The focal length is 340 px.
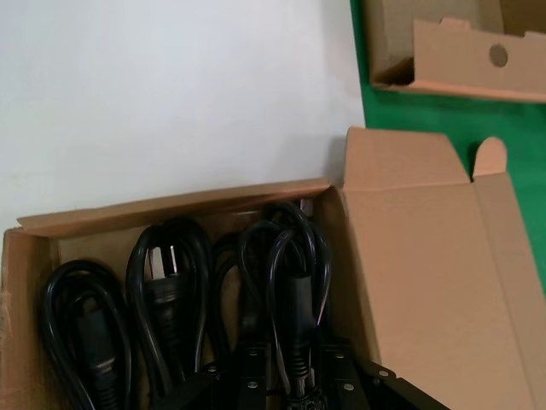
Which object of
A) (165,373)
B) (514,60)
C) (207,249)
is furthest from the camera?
(514,60)

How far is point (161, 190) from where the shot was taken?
0.236 metres

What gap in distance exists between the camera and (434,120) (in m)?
0.320

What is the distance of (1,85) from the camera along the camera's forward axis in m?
0.219

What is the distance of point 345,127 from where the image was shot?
285mm

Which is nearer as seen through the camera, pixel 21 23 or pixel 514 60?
pixel 21 23

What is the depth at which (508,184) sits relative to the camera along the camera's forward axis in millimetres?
328

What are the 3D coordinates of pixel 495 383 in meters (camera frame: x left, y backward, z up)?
(-0.180, -0.270, -0.144)

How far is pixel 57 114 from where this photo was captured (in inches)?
8.89

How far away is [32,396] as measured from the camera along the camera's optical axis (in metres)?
0.177

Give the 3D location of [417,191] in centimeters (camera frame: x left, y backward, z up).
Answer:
(-11.3, -26.5, 1.2)

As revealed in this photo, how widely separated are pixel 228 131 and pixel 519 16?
1.109 ft

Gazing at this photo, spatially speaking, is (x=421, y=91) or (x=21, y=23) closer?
(x=21, y=23)

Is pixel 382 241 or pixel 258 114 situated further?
pixel 258 114

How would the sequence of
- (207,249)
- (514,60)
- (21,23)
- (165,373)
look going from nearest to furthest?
(165,373) < (207,249) < (21,23) < (514,60)

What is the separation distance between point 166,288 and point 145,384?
0.218 feet

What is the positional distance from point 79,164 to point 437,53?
274mm

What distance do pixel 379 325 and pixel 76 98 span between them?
0.833 ft

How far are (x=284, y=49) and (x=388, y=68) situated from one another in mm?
87

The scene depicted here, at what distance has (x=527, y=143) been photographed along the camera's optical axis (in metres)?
0.345

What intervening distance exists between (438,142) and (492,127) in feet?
0.292

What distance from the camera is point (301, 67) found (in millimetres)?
282

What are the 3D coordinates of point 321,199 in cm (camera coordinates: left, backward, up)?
(-3.2, -22.9, 0.5)
